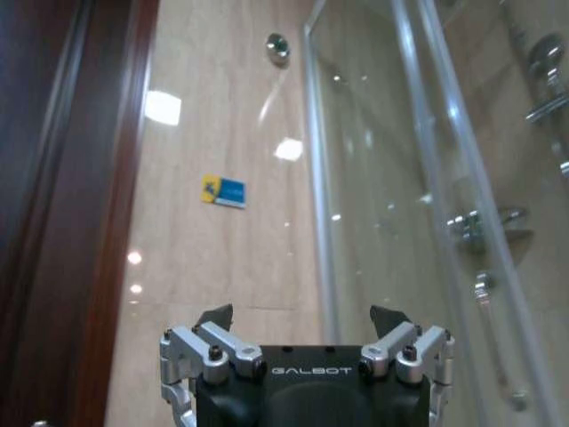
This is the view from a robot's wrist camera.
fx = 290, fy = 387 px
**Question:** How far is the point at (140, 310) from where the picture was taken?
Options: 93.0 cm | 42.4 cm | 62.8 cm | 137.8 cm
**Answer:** 62.8 cm

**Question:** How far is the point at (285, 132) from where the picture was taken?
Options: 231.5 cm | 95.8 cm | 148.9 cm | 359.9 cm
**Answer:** 95.8 cm

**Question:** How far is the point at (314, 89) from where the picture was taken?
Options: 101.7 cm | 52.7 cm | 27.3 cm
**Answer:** 101.7 cm

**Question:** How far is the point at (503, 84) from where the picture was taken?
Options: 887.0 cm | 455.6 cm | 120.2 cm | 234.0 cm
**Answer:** 120.2 cm

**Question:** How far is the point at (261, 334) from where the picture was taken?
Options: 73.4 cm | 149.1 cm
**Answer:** 73.4 cm

